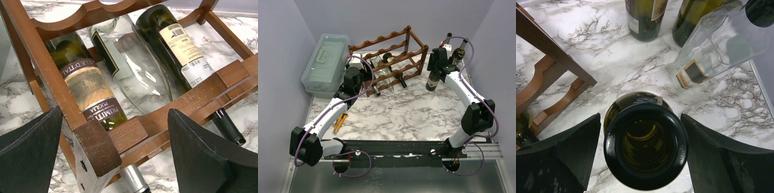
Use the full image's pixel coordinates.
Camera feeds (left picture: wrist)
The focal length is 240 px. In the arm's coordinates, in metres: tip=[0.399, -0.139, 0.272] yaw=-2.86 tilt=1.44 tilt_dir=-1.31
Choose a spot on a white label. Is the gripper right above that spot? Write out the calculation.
White label: at (180, 51)
Going straight down, the gripper lands at: (91, 183)
Offset right in the image ≈ 0.136 m
Offset up in the image ≈ 0.204 m
Image right, in the arm's axes = (cos(yaw), sin(yaw)) = (cos(-2.86), sin(-2.86)) = (-0.961, -0.278)
Image up, in the arm's axes = (-sin(yaw), cos(yaw)) = (0.278, -0.961)
Move = offset right · image right + offset up · image up = 0.136 · (-0.961, -0.278) + 0.204 · (0.278, -0.961) = (-0.074, -0.234) m
Target = tip + move = (0.399, -0.139) + (-0.074, -0.234) = (0.325, -0.373) m
Distance to move = √((-0.074)² + (-0.234)²) = 0.245 m
Lined up (within 0.02 m)? 0.245 ≥ 0.02, so no
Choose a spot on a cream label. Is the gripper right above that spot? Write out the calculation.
Cream label: at (88, 95)
Going straight down, the gripper lands at: (91, 183)
Offset right in the image ≈ -0.016 m
Offset up in the image ≈ 0.103 m
Image right, in the arm's axes = (cos(yaw), sin(yaw)) = (cos(-2.86), sin(-2.86)) = (-0.961, -0.278)
Image up, in the arm's axes = (-sin(yaw), cos(yaw)) = (0.278, -0.961)
Move = offset right · image right + offset up · image up = -0.016 · (-0.961, -0.278) + 0.103 · (0.278, -0.961) = (0.044, -0.095) m
Target = tip + move = (0.399, -0.139) + (0.044, -0.095) = (0.443, -0.234) m
Distance to move = √(0.044² + (-0.095)²) = 0.105 m
Lined up (within 0.02 m)? 0.105 ≥ 0.02, so no
